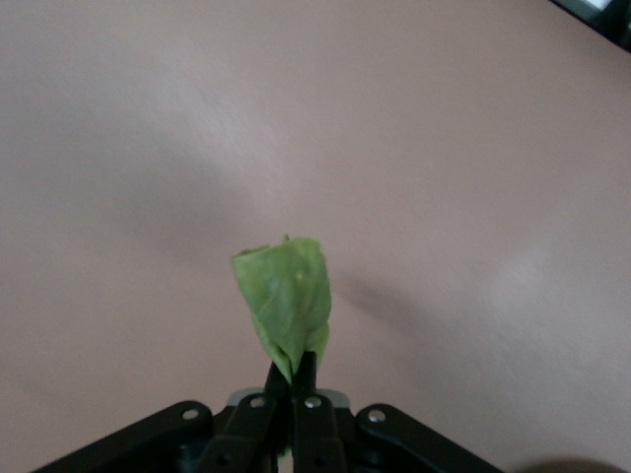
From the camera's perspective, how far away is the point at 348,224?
0.324 metres

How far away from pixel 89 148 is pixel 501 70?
356 mm

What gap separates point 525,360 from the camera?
0.325 metres

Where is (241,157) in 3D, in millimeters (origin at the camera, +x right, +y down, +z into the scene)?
(-66, -71, 326)

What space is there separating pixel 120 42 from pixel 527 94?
344 millimetres

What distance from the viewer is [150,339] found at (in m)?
0.341

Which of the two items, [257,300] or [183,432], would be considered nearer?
[183,432]

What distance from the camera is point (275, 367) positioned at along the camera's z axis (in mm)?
145

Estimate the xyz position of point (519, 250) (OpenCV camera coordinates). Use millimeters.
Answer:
(168, 8, 319)

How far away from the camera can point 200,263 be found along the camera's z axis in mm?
334

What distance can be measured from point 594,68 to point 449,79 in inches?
4.54

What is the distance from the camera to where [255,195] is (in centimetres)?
32.7

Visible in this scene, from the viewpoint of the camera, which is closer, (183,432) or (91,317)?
(183,432)

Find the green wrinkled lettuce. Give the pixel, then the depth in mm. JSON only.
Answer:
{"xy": [286, 296], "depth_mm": 142}

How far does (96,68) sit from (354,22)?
0.224 metres

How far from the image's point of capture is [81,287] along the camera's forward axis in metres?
0.341

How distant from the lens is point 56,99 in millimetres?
330

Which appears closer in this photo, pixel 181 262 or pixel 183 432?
pixel 183 432
